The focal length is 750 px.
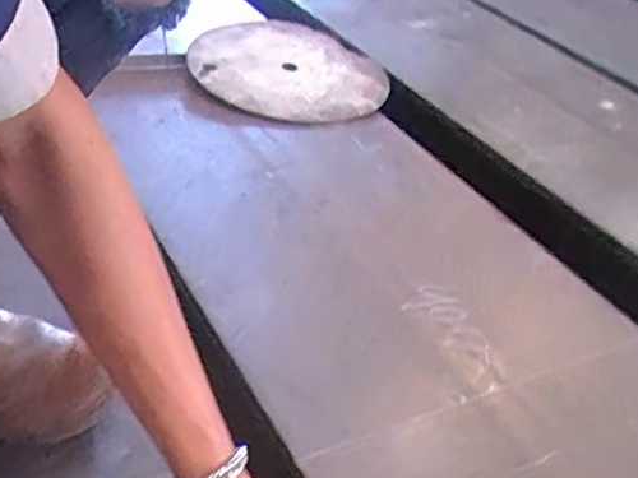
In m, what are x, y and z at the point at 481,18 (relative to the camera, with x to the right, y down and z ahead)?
(0.351, -0.476, 1.637)

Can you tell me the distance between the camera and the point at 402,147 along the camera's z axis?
1.07 metres

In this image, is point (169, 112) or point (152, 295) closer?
point (152, 295)

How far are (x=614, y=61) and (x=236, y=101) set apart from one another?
2.767ft

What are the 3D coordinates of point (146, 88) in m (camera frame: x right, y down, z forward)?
(-0.266, -0.231, 1.156)

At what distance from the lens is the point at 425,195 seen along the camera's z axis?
0.97 metres

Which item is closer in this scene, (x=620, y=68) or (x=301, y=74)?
(x=301, y=74)

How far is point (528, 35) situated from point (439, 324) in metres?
1.17

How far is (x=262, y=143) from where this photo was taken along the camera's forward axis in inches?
40.72

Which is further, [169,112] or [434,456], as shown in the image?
[169,112]

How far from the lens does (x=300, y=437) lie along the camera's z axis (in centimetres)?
61.6

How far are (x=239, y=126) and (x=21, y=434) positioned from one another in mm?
603

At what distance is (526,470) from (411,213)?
400 mm

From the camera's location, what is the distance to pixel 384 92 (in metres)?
1.22

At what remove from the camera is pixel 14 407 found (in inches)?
22.12

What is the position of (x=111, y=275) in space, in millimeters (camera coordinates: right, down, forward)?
(-116, 21, 416)

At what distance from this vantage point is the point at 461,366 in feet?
2.37

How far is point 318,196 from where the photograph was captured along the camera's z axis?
0.95 metres

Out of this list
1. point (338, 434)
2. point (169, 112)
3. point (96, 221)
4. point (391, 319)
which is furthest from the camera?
point (169, 112)

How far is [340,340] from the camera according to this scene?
0.72 meters

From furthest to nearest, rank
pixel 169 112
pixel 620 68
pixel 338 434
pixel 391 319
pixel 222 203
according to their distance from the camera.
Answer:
pixel 620 68 > pixel 169 112 > pixel 222 203 > pixel 391 319 > pixel 338 434

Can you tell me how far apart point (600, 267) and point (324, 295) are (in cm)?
40.3

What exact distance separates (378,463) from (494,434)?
117 mm
